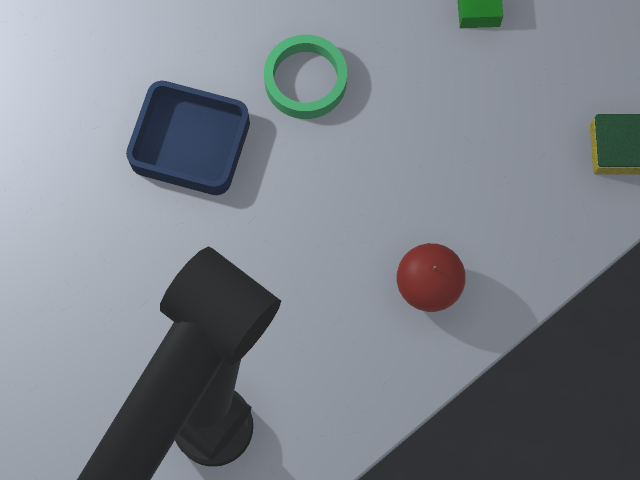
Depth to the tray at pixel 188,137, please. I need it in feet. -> ~4.4 ft
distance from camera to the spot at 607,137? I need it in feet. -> ~4.3 ft
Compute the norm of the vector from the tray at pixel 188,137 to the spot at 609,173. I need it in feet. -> ~1.6 ft
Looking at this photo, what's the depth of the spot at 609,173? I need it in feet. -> ~4.4 ft
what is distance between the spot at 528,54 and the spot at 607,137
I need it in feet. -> ~0.5 ft
